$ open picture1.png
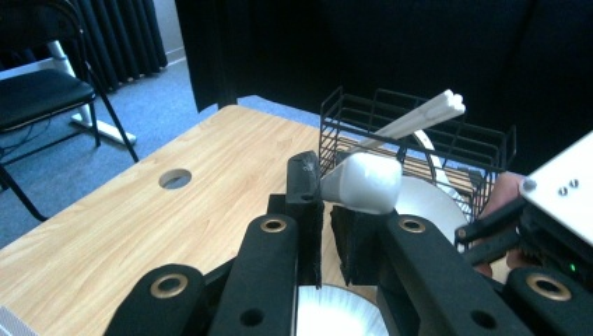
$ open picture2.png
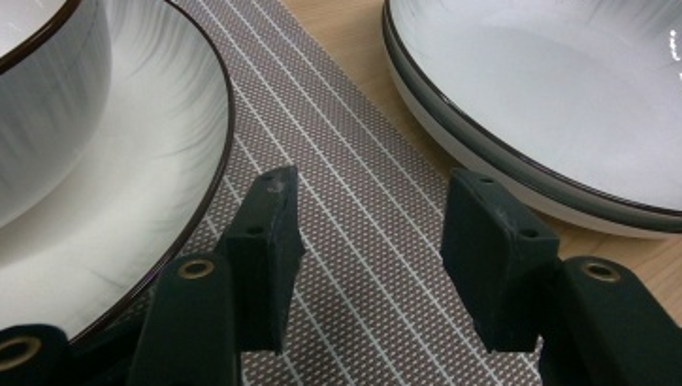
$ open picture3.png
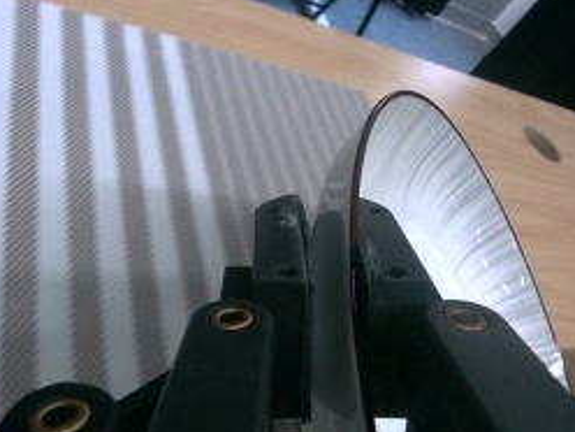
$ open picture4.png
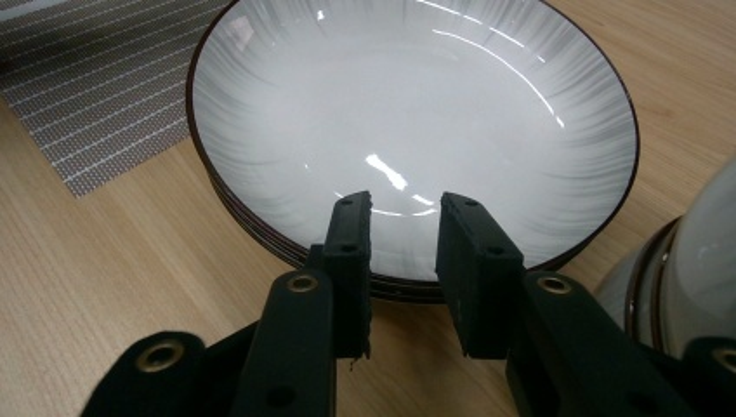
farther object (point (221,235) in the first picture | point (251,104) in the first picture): point (251,104) in the first picture
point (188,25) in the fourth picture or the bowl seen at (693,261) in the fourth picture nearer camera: the bowl seen at (693,261) in the fourth picture
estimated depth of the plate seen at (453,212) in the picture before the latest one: 20.8 centimetres
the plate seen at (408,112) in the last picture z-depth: 19.7 centimetres
